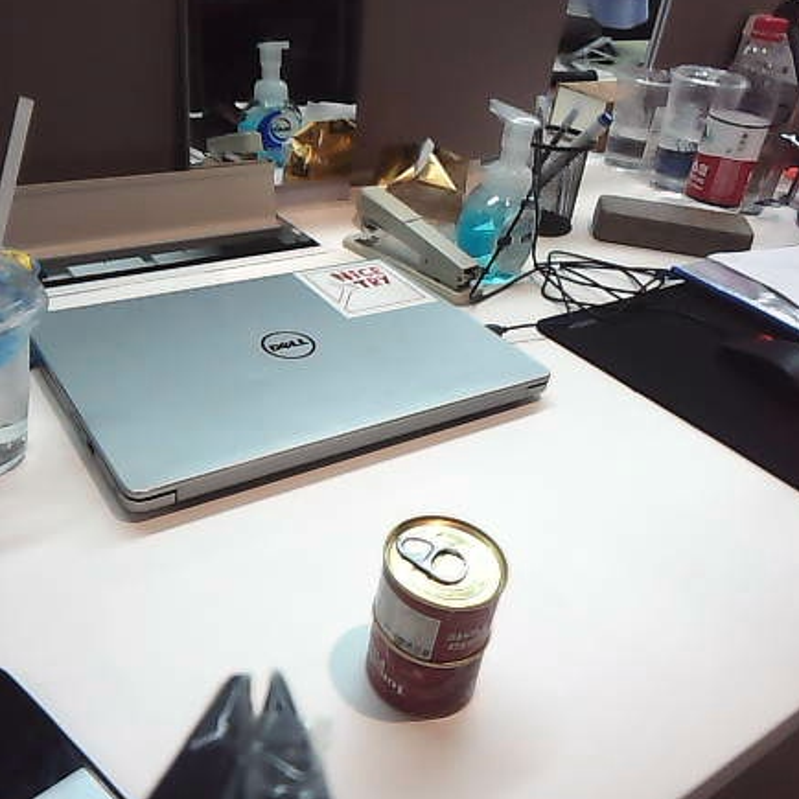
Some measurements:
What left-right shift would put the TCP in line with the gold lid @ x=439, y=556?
5.1 centimetres right
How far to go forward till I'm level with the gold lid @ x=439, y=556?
21.7 centimetres
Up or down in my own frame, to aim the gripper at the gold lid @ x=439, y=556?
down
